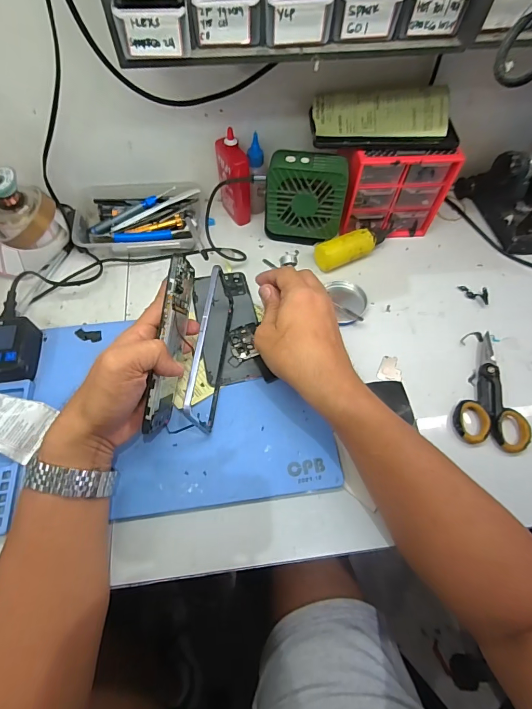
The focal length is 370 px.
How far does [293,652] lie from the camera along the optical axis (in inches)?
18.72

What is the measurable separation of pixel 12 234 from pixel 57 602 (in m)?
0.41

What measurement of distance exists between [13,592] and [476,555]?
34.3 centimetres

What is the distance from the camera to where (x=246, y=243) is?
1.717 feet

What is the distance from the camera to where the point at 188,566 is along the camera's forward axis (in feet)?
1.11

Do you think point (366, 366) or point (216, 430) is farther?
point (366, 366)

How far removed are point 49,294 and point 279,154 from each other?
13.10 inches

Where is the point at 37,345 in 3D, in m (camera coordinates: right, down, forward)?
(-0.256, -0.010, 0.417)

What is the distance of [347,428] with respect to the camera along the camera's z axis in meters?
0.31

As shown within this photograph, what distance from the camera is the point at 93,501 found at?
0.988ft

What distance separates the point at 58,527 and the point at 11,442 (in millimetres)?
118

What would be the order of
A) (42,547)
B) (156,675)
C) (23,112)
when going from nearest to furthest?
(42,547) < (23,112) < (156,675)

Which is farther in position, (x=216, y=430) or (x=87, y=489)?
(x=216, y=430)

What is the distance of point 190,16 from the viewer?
28.3 cm

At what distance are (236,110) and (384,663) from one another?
2.320 feet

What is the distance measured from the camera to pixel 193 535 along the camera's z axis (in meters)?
0.35

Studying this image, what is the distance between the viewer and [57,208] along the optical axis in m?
0.50

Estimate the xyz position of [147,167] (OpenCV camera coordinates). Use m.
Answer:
(-0.158, -0.250, 0.497)

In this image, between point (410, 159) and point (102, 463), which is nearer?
point (102, 463)

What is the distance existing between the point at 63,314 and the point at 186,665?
82.6cm

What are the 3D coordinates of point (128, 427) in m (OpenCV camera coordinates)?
(-0.119, 0.064, 0.322)

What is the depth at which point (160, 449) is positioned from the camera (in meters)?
0.38

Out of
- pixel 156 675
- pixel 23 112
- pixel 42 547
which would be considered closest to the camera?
pixel 42 547
